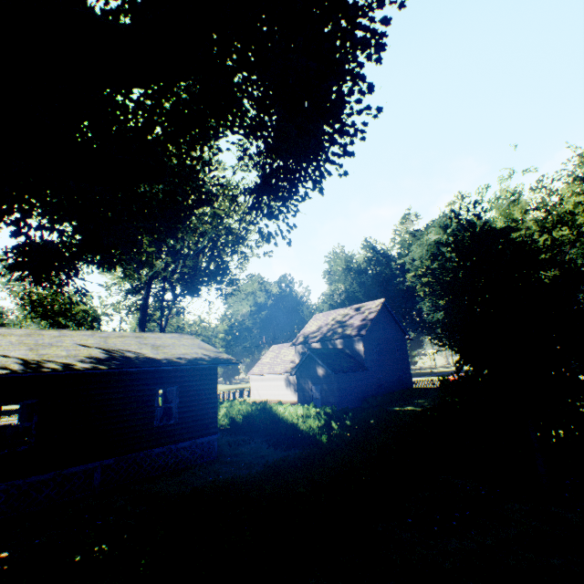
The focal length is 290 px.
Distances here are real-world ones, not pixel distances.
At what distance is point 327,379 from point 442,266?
19089mm

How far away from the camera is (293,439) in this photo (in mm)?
16500

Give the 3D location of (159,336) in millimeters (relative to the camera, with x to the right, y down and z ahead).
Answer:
(-8049, 2683, 17703)

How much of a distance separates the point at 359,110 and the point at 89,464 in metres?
15.8

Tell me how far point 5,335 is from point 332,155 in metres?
15.6

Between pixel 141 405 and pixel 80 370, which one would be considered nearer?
pixel 80 370

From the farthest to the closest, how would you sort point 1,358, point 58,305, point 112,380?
point 58,305, point 112,380, point 1,358

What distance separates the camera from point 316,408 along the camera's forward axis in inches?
664

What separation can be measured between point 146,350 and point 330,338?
22907mm

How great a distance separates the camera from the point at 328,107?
31.9ft

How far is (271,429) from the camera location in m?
18.5

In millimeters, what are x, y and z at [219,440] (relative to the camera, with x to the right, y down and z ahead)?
(-4487, 9172, 18062)

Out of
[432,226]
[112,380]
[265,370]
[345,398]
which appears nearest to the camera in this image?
[112,380]

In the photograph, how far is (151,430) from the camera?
12.6 meters

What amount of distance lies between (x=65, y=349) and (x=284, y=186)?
463 inches

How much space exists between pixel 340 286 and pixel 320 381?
142 feet

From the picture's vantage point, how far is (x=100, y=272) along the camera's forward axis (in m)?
33.5

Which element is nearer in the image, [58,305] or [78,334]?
[78,334]

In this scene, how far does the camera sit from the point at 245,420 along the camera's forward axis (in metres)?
20.0

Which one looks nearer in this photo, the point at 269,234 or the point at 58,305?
the point at 269,234

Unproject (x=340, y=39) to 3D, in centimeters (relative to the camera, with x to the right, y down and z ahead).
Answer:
(156, -807, 934)

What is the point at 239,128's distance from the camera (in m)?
12.2

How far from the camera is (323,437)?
15094 millimetres
